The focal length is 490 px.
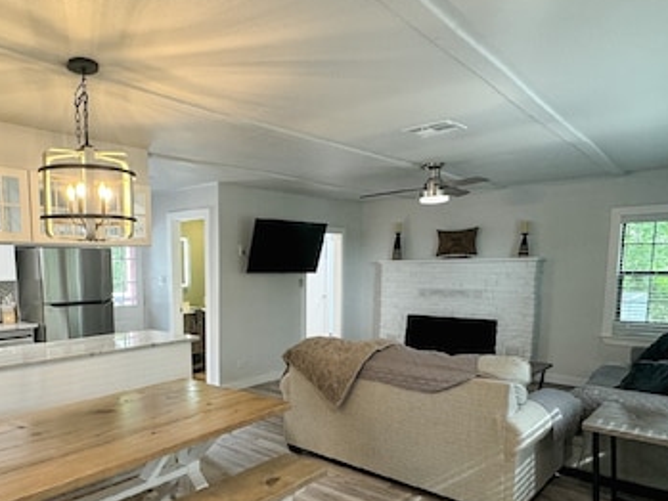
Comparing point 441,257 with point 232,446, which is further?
point 441,257

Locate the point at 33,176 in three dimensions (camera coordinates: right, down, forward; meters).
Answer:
(-2.03, -0.50, 3.05)

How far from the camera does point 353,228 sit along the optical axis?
24.4 ft

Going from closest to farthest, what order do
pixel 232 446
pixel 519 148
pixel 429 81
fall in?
pixel 429 81
pixel 232 446
pixel 519 148

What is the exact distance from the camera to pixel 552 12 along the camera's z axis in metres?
2.17

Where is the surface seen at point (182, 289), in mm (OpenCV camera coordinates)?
(-2163, 567, 6609)

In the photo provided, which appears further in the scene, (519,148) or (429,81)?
(519,148)

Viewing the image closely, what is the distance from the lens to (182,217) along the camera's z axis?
5776 millimetres

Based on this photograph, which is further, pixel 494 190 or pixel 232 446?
pixel 494 190

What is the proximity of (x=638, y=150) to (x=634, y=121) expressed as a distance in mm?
1098

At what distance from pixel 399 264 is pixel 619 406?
3959 mm

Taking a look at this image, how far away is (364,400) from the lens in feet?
10.3

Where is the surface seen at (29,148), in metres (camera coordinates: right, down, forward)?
(-2.08, -0.70, 3.11)

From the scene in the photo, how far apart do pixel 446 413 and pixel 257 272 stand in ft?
11.0

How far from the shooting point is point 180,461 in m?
2.68

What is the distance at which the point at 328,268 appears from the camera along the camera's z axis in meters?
7.53

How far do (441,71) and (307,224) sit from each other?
355cm

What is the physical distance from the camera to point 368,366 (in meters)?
3.14

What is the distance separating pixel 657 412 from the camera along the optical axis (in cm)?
309

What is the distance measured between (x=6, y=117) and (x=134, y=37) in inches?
59.7

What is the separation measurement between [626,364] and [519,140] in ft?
9.87

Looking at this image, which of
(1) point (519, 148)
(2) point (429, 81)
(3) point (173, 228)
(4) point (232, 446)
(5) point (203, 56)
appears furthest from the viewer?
(3) point (173, 228)

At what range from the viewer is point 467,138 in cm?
409
